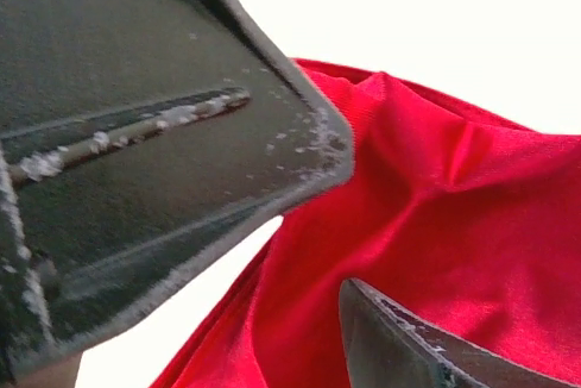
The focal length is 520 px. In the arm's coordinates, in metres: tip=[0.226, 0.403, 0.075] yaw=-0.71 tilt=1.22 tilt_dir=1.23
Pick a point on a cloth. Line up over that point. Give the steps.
Cloth: at (545, 244)
Going straight down, the gripper lands at: (288, 295)
Error right in the image ≈ 0.074 m
Error up in the image ≈ 0.012 m
Image right, in the arm's axes = (cos(yaw), sin(yaw)) = (cos(-0.71), sin(-0.71)) = (0.758, -0.652)
Image up, in the arm's axes = (-sin(yaw), cos(yaw)) = (0.652, 0.758)
Move = error right × image right + error up × image up = 0.074 × (0.758, -0.652) + 0.012 × (0.652, 0.758) = (0.064, -0.039) m
Goal = tip + move = (0.226, 0.403) + (0.064, -0.039) = (0.290, 0.364) m
Length of the move = √(0.064² + (-0.039)²) = 0.075 m
Lined up already (within 0.02 m)? 0.075 ≥ 0.02, so no
